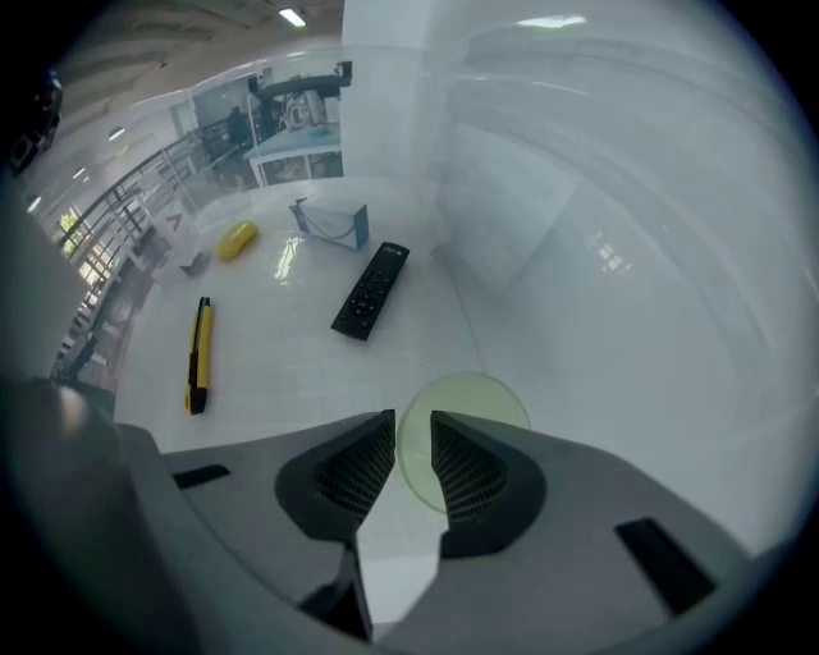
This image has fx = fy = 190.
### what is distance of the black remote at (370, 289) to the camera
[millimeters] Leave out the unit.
229

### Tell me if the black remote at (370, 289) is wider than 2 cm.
yes

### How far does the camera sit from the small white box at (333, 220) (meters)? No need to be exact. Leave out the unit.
0.24

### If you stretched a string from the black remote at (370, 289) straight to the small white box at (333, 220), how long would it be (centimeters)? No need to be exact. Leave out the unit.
12

